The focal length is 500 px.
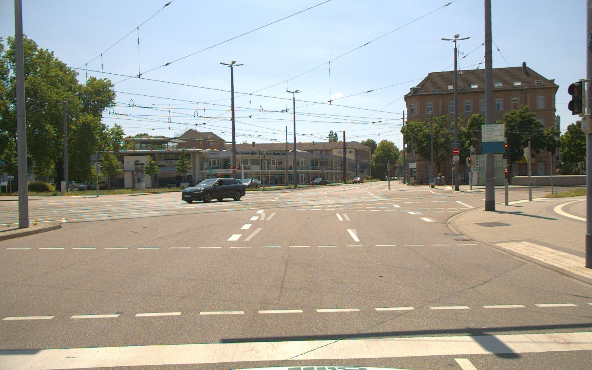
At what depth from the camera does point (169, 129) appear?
40976 mm

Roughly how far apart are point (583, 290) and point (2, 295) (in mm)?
8048

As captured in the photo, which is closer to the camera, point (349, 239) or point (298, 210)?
point (349, 239)

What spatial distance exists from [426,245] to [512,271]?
3.37 metres

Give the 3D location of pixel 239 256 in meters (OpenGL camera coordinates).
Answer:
(-1.24, -1.43, -10.08)

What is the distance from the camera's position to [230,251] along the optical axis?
1094 centimetres

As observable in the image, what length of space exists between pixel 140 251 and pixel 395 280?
5.88m

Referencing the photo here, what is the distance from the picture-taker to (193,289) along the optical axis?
22.7 feet

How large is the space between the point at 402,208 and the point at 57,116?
5655cm

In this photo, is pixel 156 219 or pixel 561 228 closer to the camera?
pixel 561 228

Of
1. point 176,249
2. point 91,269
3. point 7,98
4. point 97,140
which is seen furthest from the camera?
point 97,140

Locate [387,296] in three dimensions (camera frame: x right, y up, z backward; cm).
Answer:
(117, -147, -673)

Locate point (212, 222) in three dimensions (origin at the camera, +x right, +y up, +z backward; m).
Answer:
(-3.15, -1.38, -17.70)

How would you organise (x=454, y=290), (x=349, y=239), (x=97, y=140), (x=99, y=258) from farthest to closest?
(x=97, y=140)
(x=349, y=239)
(x=99, y=258)
(x=454, y=290)

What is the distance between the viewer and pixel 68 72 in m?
79.1

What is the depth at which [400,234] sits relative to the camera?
47.3ft

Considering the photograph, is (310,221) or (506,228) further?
(310,221)

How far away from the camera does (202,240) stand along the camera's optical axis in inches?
506

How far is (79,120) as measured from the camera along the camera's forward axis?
224 ft

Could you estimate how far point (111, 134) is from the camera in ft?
256

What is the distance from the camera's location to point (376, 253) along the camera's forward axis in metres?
10.7

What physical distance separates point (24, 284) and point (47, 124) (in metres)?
66.0

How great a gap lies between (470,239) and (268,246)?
560 cm
